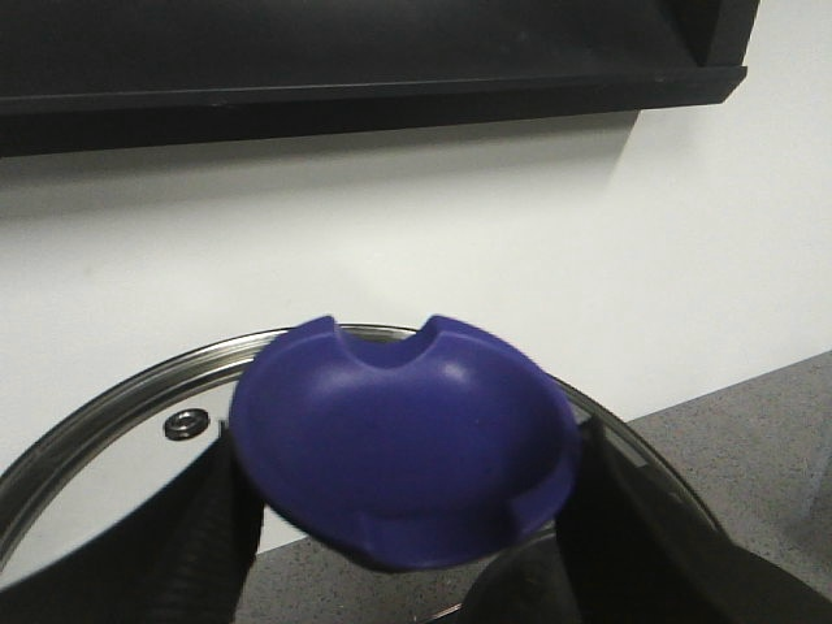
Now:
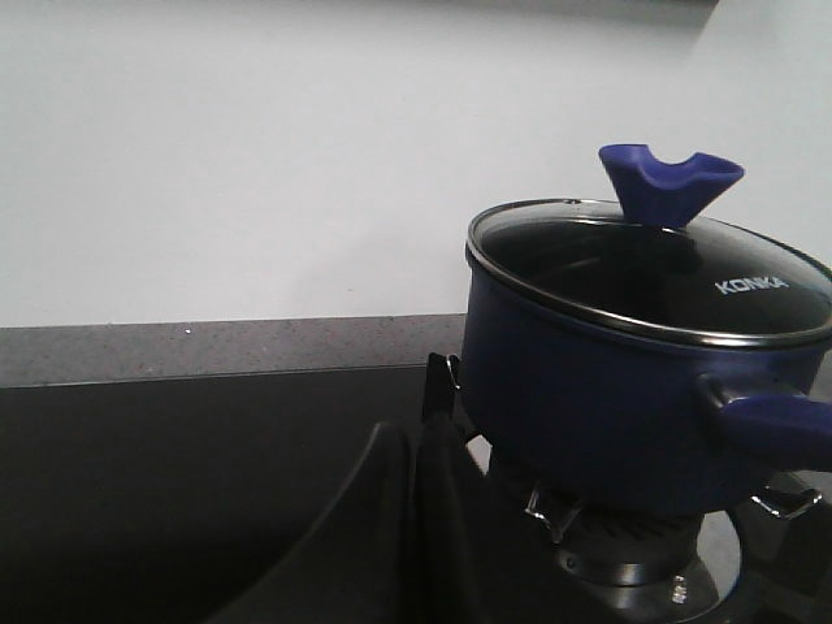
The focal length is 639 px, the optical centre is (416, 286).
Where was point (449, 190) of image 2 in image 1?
hidden
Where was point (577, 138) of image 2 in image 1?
[502, 296]
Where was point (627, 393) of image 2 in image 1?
out of view
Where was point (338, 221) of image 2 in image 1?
hidden
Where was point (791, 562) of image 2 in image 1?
out of view
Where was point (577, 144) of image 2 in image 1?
[503, 302]
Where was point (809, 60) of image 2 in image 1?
[730, 164]
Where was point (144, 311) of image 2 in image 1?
out of view
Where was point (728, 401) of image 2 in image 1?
out of view
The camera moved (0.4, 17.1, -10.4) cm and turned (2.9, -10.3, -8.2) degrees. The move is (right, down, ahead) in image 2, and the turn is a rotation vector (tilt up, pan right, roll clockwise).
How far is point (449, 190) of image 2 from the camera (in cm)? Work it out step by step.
Match in image 1: hidden, so can't triangulate
Depth by eye: about 52.9 cm
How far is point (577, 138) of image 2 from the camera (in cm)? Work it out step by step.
Match in image 1: (502, 296)
Lens distortion: small
Without the rotation = (502, 296) rotated by (-2.9, 10.3, 8.2) degrees = (618, 351)
Parallax in y = 351 - 138 = 213 px
Pixels from centre = 351 - 286 = 65 px
Depth = (focal length * move down - pixels from centre * move ahead) / parallax = (639 * 17.1 - 65 * (-10.4)) / 213 = (10926.9 - (-676)) / 213 = 11602.9 / 213 = 54.5 cm
